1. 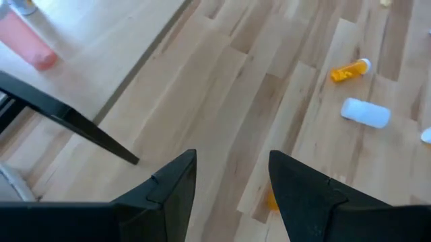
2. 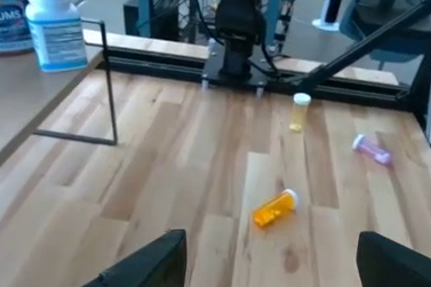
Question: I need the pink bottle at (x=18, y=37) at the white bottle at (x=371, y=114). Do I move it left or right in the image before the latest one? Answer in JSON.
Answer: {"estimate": "right"}

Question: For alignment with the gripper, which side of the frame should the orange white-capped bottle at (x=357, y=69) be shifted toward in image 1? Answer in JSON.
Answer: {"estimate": "left"}

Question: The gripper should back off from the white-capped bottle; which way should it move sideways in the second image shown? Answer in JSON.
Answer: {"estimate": "right"}

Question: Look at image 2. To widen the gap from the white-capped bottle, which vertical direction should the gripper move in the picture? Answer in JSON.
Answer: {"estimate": "down"}

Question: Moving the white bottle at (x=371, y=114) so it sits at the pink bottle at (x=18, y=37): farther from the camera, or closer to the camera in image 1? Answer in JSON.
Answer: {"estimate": "closer"}

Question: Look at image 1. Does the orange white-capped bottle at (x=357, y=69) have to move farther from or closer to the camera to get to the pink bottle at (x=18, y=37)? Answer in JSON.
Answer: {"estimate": "closer"}

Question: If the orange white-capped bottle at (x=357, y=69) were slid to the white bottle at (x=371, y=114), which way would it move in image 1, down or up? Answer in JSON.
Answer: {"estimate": "down"}

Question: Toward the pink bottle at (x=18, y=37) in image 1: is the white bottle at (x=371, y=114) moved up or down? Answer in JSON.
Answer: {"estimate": "up"}

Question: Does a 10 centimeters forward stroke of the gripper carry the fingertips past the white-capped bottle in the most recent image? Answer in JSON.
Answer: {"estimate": false}

